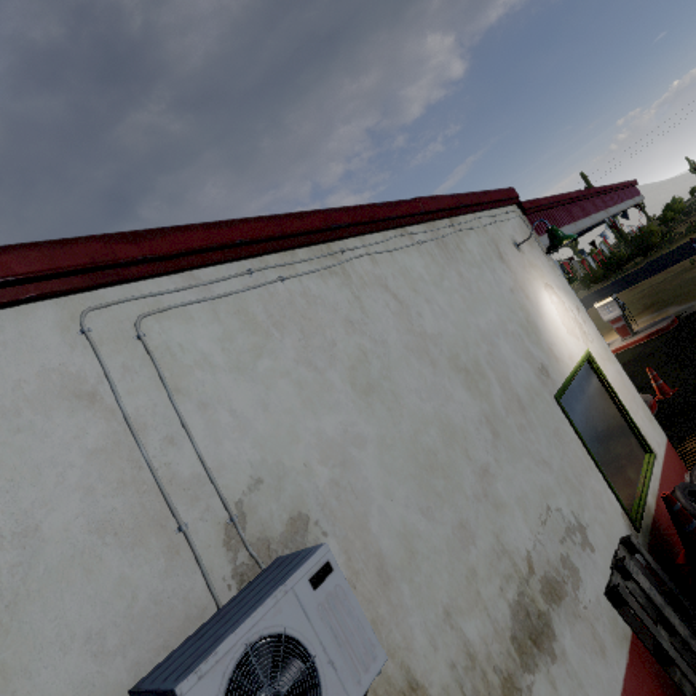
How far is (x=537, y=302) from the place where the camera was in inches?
249

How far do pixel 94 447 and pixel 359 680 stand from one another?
1443 mm

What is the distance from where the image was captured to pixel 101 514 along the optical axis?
2207 mm

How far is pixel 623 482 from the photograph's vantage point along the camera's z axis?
230 inches

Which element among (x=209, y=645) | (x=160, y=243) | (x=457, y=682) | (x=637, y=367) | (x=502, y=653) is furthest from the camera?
(x=637, y=367)

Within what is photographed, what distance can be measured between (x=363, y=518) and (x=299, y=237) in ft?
6.34

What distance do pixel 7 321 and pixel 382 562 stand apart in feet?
7.46

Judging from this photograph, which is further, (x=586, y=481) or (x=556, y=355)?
(x=556, y=355)

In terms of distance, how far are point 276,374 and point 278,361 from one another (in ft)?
0.29

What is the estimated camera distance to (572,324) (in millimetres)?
6826

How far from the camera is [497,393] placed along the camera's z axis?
472cm

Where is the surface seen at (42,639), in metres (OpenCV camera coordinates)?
(-1.06, 1.00, 1.94)

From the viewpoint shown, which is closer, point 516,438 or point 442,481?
point 442,481

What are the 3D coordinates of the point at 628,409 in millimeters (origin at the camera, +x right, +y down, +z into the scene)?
(3744, 795, 6816)

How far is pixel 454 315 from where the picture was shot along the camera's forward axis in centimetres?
481

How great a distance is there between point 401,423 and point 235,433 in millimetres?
1323

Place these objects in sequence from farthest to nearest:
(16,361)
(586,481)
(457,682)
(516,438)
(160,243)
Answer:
1. (586,481)
2. (516,438)
3. (457,682)
4. (160,243)
5. (16,361)

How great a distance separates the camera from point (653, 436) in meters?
7.01

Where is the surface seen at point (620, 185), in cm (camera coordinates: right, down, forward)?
(819, -489, 1460)

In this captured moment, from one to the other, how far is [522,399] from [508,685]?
2.38 metres

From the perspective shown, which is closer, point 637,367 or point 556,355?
point 556,355

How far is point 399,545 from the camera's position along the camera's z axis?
320 centimetres

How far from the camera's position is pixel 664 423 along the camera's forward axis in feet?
32.4
